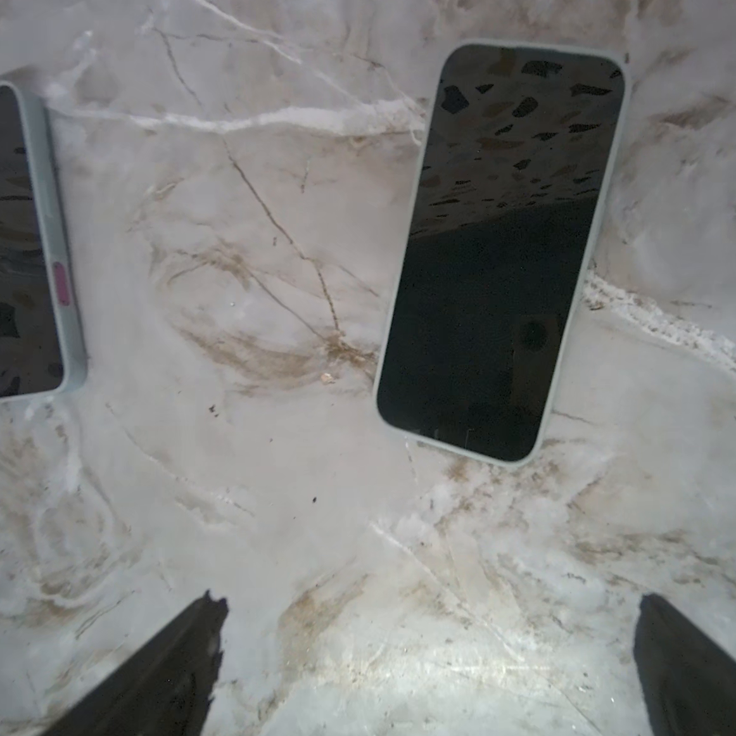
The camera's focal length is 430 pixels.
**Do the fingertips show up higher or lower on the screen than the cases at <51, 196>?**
Lower

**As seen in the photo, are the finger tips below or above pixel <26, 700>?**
Above

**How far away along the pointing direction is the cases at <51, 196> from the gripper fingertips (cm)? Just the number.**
17.7

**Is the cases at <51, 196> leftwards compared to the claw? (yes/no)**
Yes

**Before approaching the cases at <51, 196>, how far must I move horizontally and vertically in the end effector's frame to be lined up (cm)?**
19.3 left, 6.6 up

